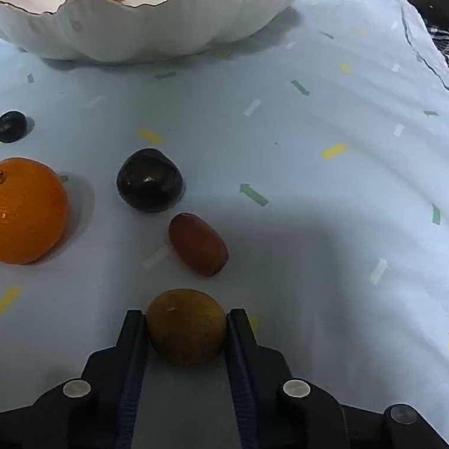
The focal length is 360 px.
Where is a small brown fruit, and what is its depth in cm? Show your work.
Location: (185, 320)
Endpoints: (147, 327), (225, 327)
Span in the image = 225 − 147 = 78 px
True span ≈ 2.4 cm
Depth = focal length × true span / span in the image = 360 × 2.4 / 78 = 11.1 cm
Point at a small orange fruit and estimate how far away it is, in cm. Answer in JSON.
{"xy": [18, 206], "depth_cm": 12.6}
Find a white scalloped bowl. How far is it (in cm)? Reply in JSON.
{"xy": [47, 15], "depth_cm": 17.2}
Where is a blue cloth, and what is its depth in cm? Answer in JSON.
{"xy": [384, 219], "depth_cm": 15.3}
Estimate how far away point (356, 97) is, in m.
0.22
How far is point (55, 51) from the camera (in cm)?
21.4
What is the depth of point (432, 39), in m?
0.30
